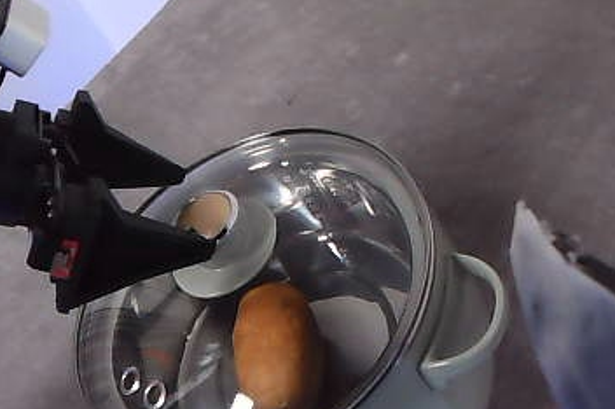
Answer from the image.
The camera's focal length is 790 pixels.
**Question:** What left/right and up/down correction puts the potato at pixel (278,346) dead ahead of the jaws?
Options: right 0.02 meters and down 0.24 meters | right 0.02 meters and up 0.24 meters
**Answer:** right 0.02 meters and down 0.24 meters

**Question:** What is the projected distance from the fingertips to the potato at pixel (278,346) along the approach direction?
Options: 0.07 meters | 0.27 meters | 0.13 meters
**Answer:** 0.27 meters

